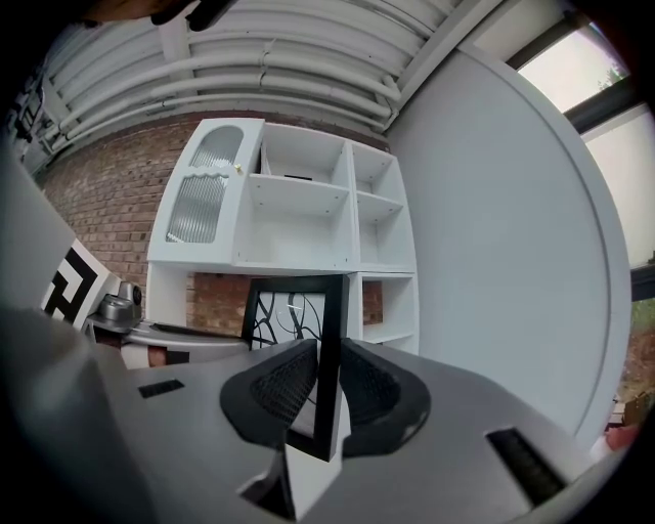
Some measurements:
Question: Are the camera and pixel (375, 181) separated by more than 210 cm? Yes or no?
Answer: no

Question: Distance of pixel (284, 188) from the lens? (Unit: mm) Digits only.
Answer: 559

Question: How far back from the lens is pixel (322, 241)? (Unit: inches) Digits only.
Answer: 30.3

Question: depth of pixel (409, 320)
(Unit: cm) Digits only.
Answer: 60.6

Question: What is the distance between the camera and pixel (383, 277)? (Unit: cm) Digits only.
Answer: 59.1

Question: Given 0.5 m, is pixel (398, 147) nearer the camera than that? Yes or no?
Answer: no

